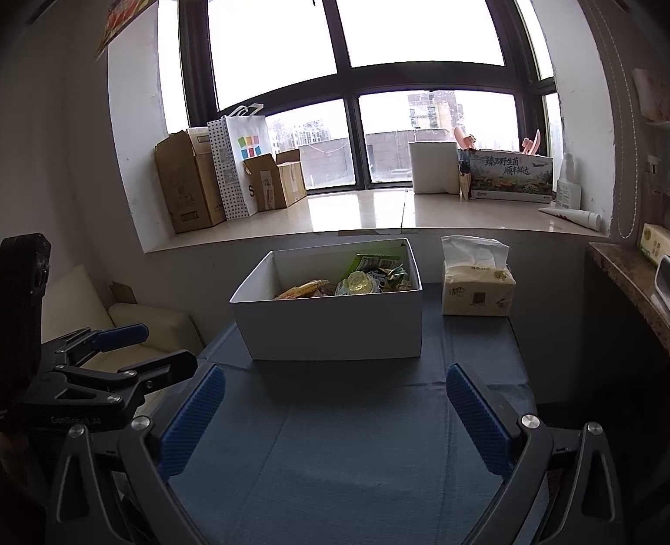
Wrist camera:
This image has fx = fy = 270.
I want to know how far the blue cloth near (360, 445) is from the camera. 27.1 centimeters.
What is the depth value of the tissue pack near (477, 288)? 42.0 centimeters.
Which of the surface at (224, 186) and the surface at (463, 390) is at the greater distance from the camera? The surface at (224, 186).
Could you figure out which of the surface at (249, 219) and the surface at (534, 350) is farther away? The surface at (249, 219).
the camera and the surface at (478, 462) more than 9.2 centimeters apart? Yep.
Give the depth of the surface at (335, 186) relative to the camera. 112.7 centimeters.
